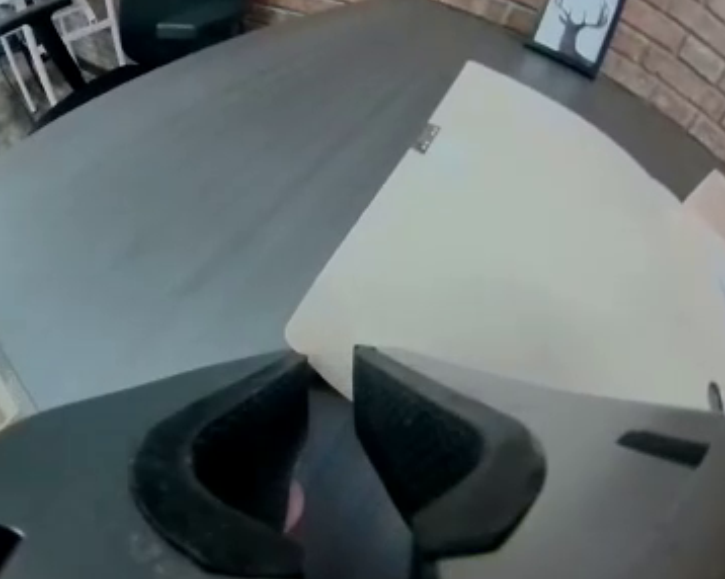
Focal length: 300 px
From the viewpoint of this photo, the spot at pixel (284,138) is 6.8 inches away.
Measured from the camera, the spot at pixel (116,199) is 5.0 inches away.
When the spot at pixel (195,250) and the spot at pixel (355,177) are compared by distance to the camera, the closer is the spot at pixel (195,250).
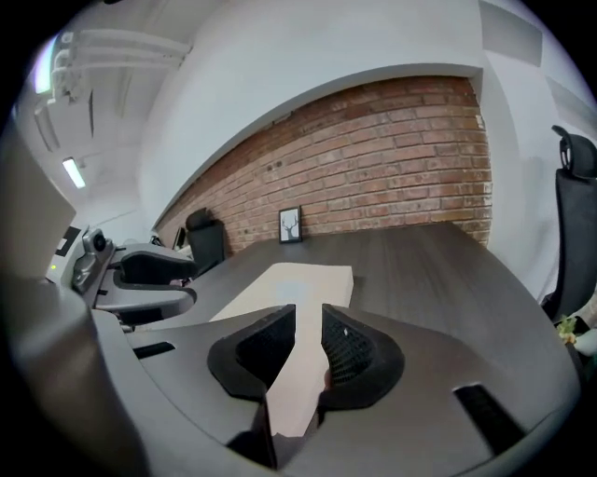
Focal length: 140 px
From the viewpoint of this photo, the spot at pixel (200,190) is 44.6 inches away.
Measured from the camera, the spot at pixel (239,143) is 30.3 inches away.
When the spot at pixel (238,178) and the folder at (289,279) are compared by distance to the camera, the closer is the folder at (289,279).
